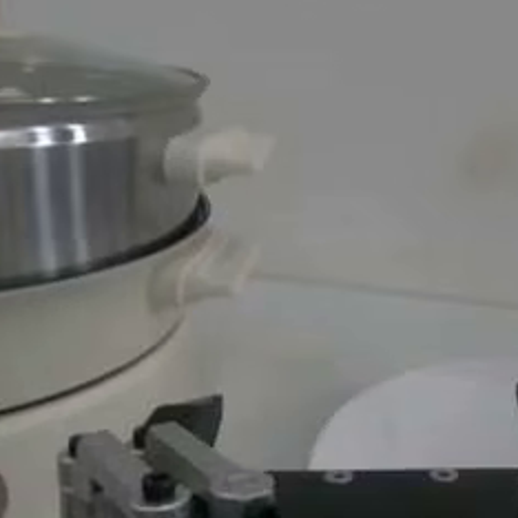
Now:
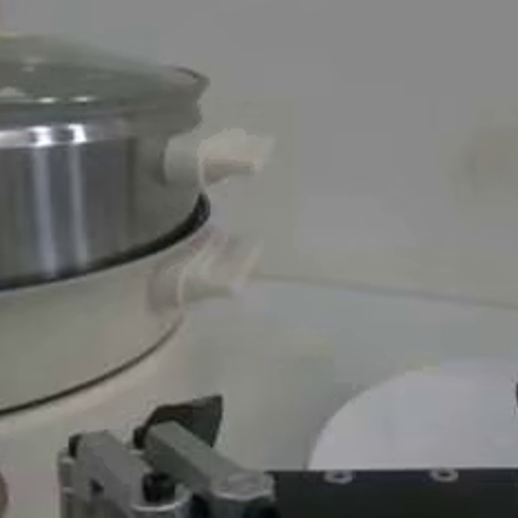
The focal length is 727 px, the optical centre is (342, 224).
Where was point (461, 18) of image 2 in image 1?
[361, 107]
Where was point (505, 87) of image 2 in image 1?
[412, 166]
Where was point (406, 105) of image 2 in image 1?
[320, 194]
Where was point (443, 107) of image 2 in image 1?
[356, 192]
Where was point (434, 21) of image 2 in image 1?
[336, 112]
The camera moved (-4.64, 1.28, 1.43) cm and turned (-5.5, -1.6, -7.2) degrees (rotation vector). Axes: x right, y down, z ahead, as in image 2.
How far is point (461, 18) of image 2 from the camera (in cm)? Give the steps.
Same point in image 1: (361, 107)
Lens distortion: small
Without the rotation = (361, 107) rotated by (5.5, 1.6, 7.2) degrees = (401, 39)
Parallax in x = 401 - 461 = -60 px
Pixels from centre = 401 - 342 = 59 px
Depth = (focal length * move right - pixels from centre * move ahead) / parallax = (727 * (-4.64) - 59 * 1.43) / (-60) = (-3373.28 - 84.37) / (-60) = -3457.65 / (-60) = 57.6 cm
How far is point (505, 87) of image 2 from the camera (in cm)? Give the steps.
Same point in image 1: (412, 166)
Lens distortion: small
Without the rotation = (412, 166) rotated by (5.5, 1.6, 7.2) degrees = (445, 106)
Parallax in x = 445 - 505 = -60 px
Pixels from centre = 445 - 342 = 103 px
Depth = (focal length * move right - pixels from centre * move ahead) / parallax = (727 * (-4.64) - 103 * 1.43) / (-60) = (-3373.28 - 147.29) / (-60) = -3520.57 / (-60) = 58.7 cm
